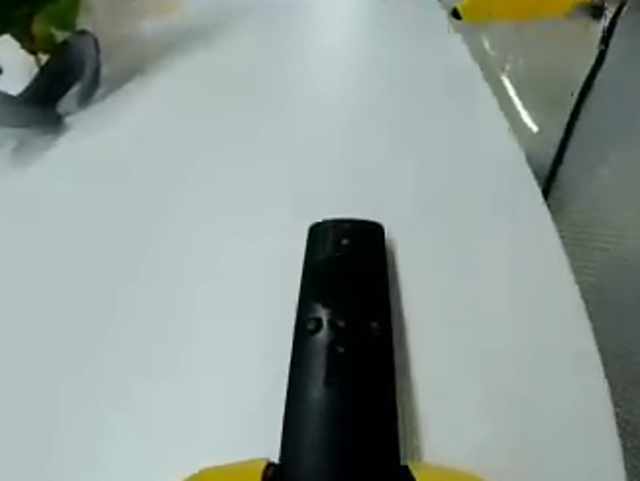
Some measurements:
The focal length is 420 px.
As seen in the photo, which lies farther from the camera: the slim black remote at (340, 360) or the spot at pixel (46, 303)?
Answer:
The spot at pixel (46, 303).
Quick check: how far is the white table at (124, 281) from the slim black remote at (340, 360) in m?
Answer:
Approximately 0.140m.
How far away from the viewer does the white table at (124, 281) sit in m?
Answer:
Approximately 0.208m.
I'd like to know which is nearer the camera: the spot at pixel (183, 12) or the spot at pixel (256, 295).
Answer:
The spot at pixel (256, 295).
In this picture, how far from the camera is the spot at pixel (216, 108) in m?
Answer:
Approximately 0.347m.
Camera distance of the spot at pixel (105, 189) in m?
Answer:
Approximately 0.278m.
